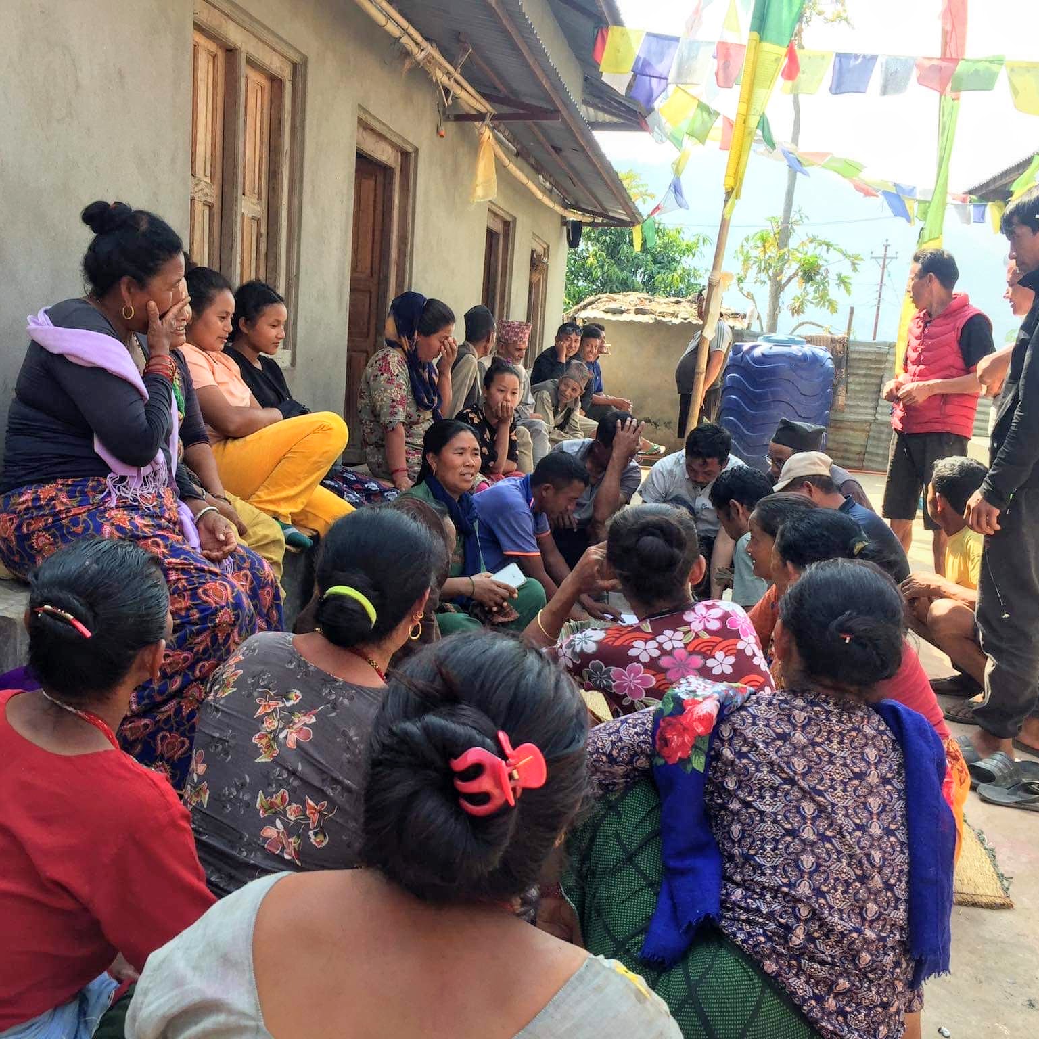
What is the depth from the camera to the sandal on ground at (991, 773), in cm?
378.9
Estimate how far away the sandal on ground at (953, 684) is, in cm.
456.2
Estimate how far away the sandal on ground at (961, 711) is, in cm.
433.2
